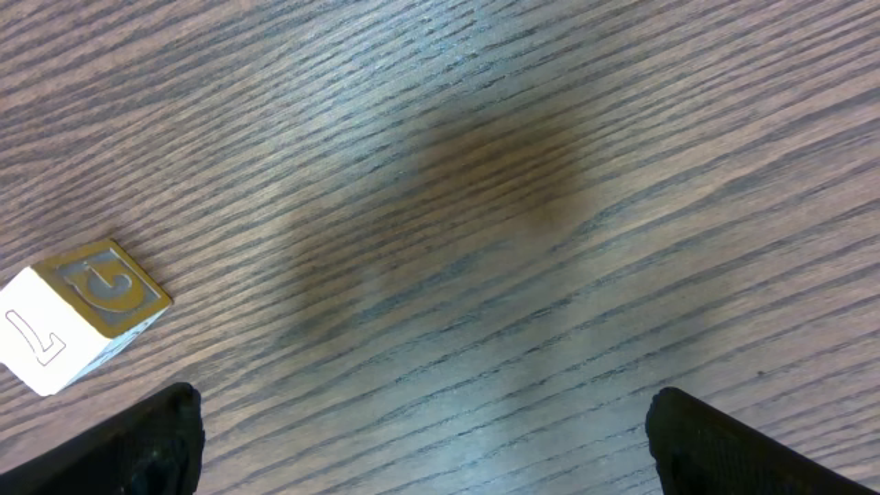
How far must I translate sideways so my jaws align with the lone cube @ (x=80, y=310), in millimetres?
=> 98 millimetres left
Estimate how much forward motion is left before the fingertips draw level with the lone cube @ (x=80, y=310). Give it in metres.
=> 0.031 metres
